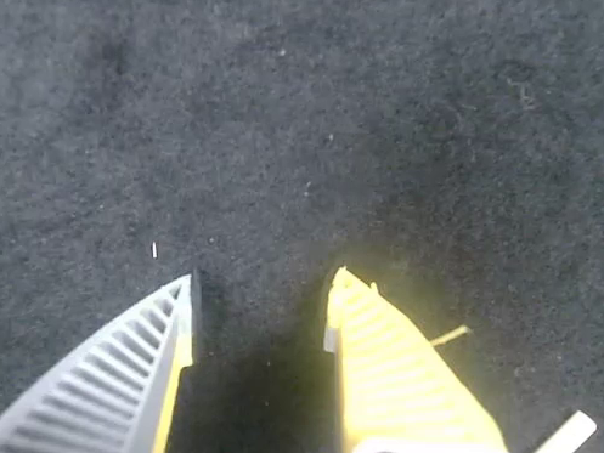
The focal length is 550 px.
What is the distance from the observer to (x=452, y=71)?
0.399 ft

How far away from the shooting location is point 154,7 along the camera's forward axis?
4.17 inches

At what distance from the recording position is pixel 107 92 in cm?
10.8

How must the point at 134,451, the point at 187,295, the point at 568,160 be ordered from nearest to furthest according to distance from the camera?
the point at 134,451 → the point at 187,295 → the point at 568,160

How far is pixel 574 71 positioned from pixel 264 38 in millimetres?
70

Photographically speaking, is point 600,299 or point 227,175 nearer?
point 227,175

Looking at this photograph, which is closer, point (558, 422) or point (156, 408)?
point (156, 408)

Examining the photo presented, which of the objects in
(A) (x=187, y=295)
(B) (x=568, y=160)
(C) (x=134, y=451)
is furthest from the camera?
(B) (x=568, y=160)

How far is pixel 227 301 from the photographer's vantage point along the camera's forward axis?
0.409 ft

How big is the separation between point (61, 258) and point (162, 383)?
42 mm

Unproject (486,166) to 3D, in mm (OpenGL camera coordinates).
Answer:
(42, 14, -129)

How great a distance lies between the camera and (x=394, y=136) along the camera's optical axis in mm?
123

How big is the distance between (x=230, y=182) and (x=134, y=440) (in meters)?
0.058

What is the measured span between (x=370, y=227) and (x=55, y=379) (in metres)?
0.073

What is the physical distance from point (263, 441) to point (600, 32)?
0.398 feet

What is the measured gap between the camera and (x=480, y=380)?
144 millimetres

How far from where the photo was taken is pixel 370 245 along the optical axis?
0.128 metres

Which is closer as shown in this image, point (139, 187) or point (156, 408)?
point (156, 408)

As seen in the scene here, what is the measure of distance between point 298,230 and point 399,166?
1.04 inches

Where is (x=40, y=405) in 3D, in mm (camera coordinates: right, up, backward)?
(-39, -26, -80)

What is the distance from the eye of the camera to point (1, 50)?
0.102 m

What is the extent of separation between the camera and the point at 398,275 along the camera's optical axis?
0.132 metres

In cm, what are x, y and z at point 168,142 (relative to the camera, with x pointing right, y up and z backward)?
(-2.8, 1.8, -11.3)
